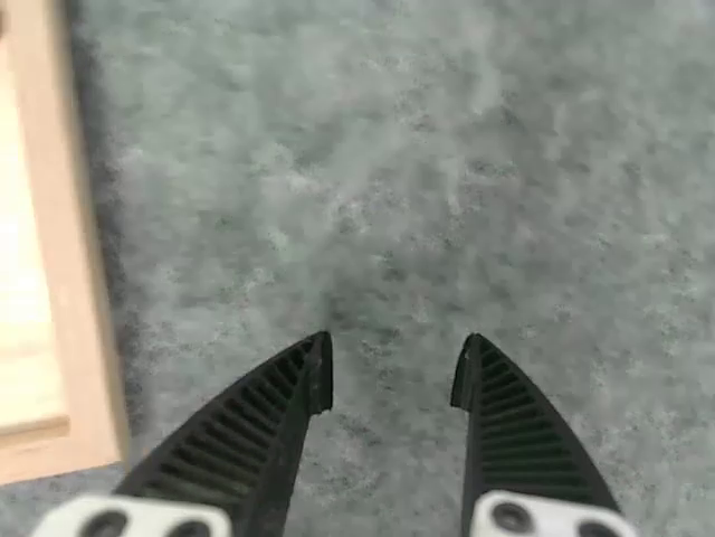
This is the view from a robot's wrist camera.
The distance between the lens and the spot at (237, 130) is 133 millimeters.
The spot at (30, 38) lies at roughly 118 millimeters from the camera.
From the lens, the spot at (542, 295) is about 146 millimeters away.
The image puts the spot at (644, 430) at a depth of 152 millimeters.
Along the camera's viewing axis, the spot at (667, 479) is 154 millimeters out.
